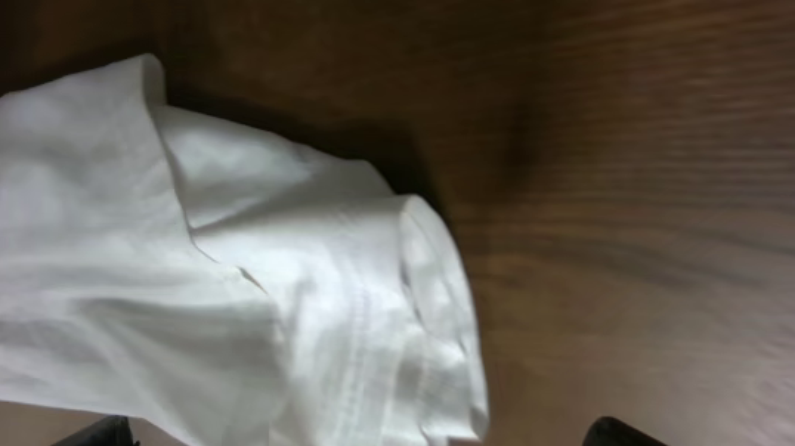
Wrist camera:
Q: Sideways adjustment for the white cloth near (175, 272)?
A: 7.3 cm left
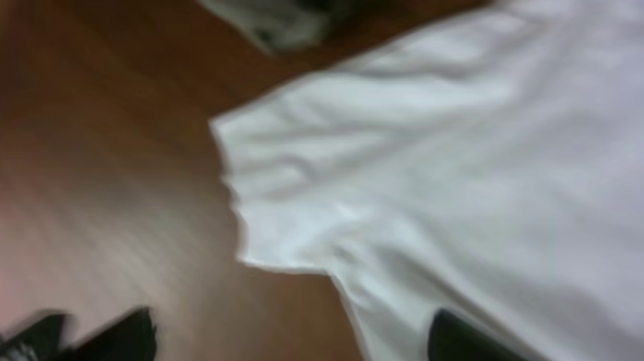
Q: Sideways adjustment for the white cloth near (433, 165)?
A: 10.5 cm right
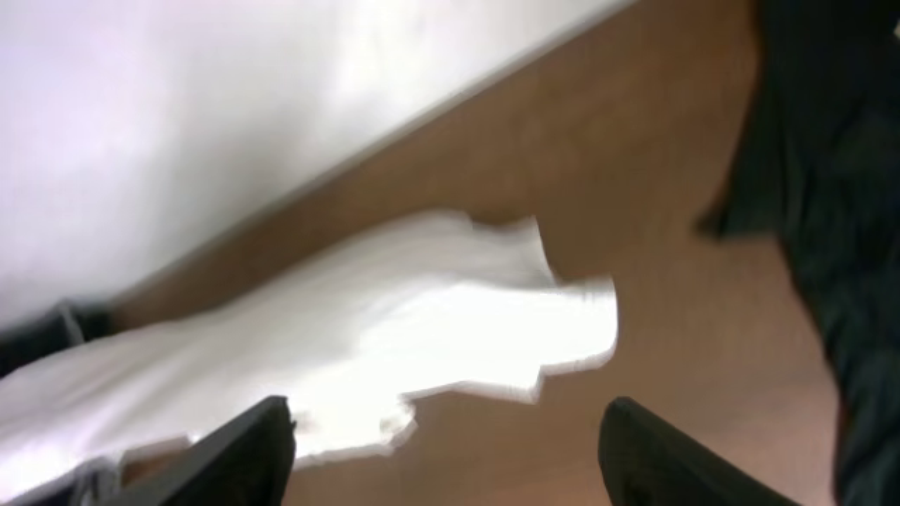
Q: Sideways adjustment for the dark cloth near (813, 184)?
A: 31.2 cm right
